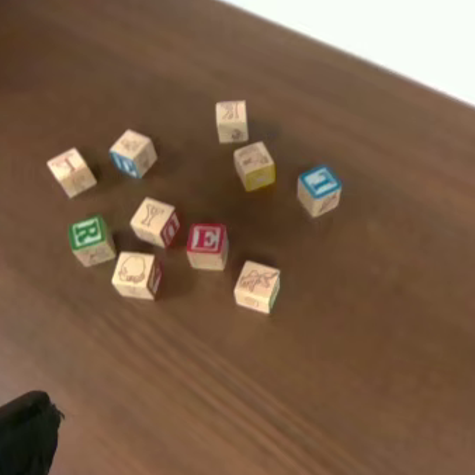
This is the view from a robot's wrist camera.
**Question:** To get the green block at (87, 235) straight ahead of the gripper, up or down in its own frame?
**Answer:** Down.

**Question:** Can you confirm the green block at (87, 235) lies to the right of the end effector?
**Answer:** Nope.

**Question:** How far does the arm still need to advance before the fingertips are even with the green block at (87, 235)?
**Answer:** Approximately 11.6 inches.

